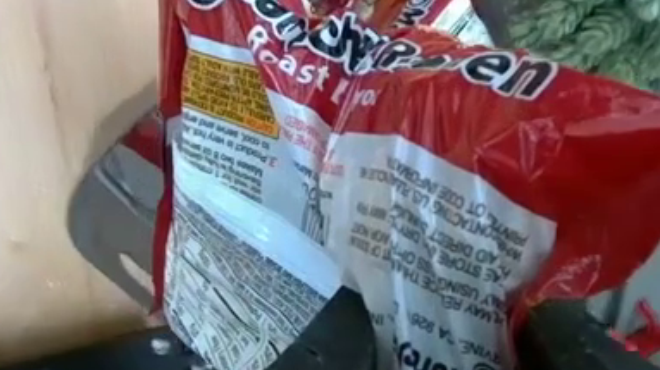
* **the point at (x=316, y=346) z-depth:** 7.2 cm
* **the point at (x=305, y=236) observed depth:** 10.6 cm
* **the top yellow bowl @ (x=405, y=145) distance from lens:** Not in the image
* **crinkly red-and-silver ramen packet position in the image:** (x=398, y=174)
